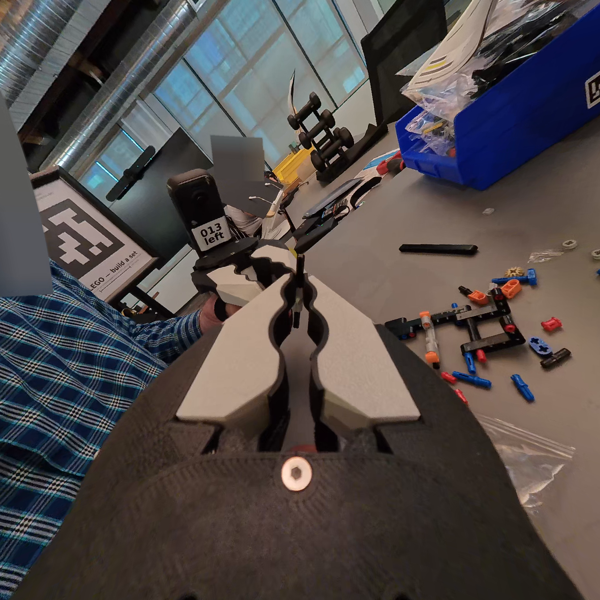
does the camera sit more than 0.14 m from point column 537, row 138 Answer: Yes
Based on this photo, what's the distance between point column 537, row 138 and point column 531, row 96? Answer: Around 0.048 m
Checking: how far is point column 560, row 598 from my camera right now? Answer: Around 0.039 m
